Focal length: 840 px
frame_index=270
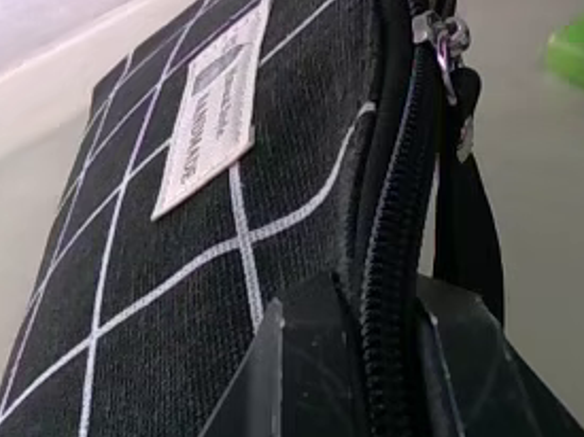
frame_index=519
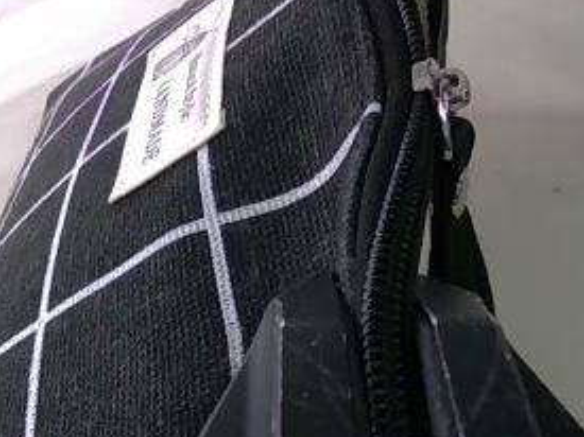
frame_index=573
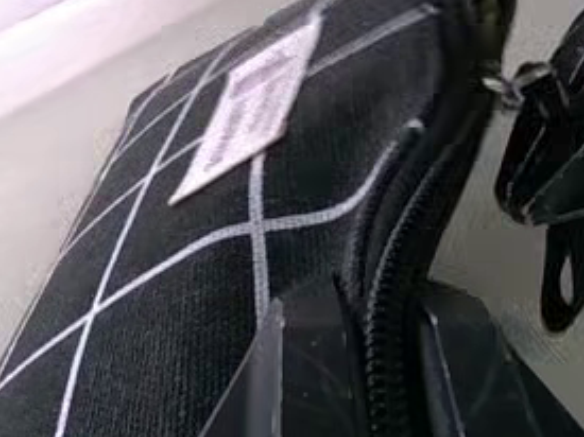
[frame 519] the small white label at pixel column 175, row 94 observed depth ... 16.7 centimeters
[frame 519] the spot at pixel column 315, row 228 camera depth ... 11.1 centimeters
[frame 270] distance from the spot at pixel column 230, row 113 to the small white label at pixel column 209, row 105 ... 1.3 centimeters
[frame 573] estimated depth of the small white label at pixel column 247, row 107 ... 16.3 centimeters
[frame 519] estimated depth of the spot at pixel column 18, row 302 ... 15.3 centimeters
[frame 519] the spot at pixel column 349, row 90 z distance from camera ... 12.5 centimeters
